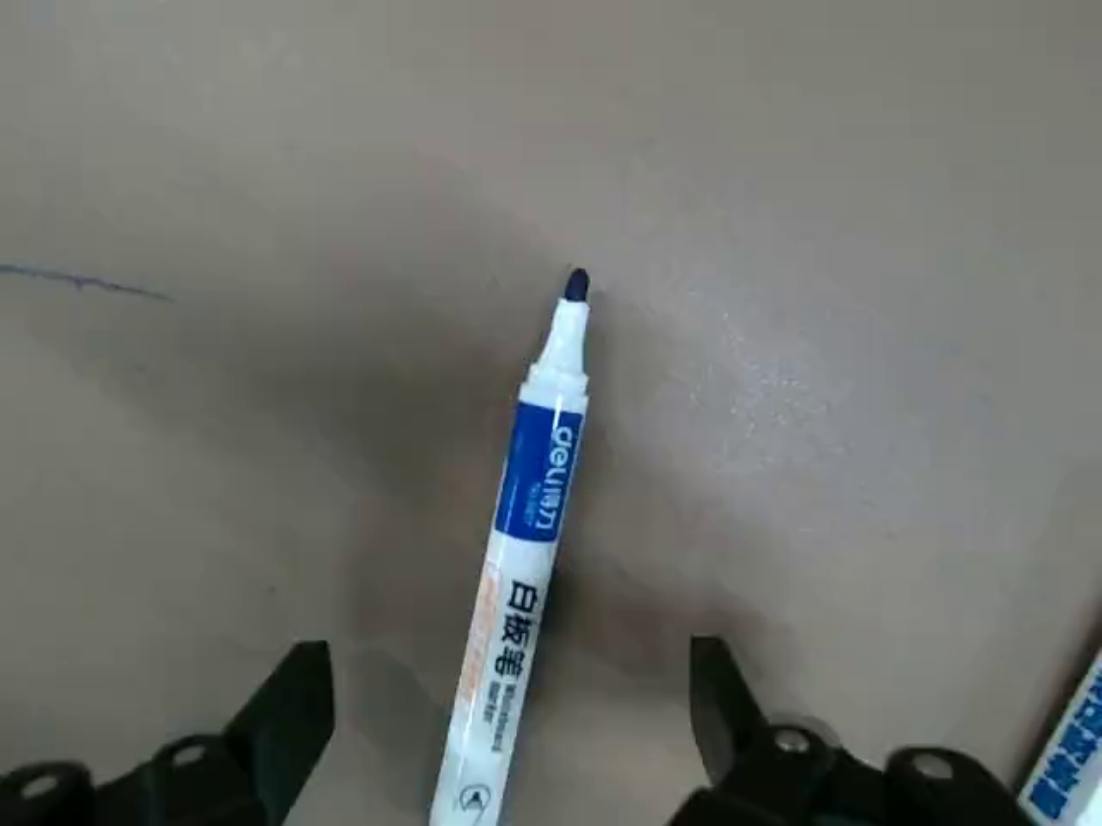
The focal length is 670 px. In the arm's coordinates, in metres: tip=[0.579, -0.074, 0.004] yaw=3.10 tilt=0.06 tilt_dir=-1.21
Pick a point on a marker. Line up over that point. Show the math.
Marker: at (526, 551)
Where the gripper would land: (516, 649)
Error right in the picture ≈ 0.003 m
Error up in the picture ≈ 0.027 m
Picture right, in the arm's axes = (cos(yaw), sin(yaw)) = (cos(3.10), sin(3.10)) = (-0.999, 0.042)
Picture up, in the arm's axes = (-sin(yaw), cos(yaw)) = (-0.042, -0.999)
Move = error right × picture right + error up × picture up = 0.003 × (-0.999, 0.042) + 0.027 × (-0.042, -0.999) = (-0.004, -0.027) m
Target = tip + move = (0.579, -0.074) + (-0.004, -0.027) = (0.575, -0.101) m
Length of the move = √((-0.004)² + (-0.027)²) = 0.027 m
Already lined up (within 0.02 m)? 0.027 ≥ 0.02, so no
